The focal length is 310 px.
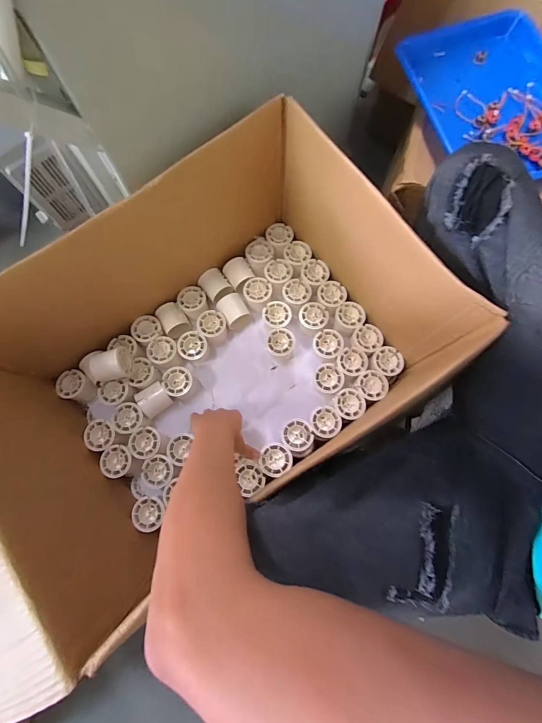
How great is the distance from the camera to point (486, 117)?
0.563 meters

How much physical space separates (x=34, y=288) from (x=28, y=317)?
2.21 inches

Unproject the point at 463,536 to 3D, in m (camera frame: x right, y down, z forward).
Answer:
(0.204, 0.188, 0.332)

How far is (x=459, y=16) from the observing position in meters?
0.582

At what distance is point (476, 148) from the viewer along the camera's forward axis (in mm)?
366

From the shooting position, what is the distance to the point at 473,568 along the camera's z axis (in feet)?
1.122

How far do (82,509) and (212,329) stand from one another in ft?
1.241

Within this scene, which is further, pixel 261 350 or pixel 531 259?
pixel 261 350

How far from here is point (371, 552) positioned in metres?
0.281

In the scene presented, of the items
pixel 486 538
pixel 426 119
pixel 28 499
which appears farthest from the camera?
pixel 426 119

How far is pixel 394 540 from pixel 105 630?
1.007ft

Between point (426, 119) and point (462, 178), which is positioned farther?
point (426, 119)

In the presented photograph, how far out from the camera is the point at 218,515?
249 millimetres

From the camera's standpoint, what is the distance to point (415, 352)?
53.0 centimetres

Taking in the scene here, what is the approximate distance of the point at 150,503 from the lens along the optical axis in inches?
20.25

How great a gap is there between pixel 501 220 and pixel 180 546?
1.418ft

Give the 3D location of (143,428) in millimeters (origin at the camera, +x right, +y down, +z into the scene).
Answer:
(-232, 123, 547)

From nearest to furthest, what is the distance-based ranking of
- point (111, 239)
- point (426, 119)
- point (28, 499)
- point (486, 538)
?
1. point (486, 538)
2. point (111, 239)
3. point (28, 499)
4. point (426, 119)

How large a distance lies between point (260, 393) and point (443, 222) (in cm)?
38.9

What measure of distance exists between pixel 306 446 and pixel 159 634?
14.72 inches

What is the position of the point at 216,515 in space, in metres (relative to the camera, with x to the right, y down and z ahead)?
(-0.046, 0.127, 0.249)

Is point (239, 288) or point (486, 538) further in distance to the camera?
point (239, 288)

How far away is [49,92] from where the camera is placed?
33.3 centimetres
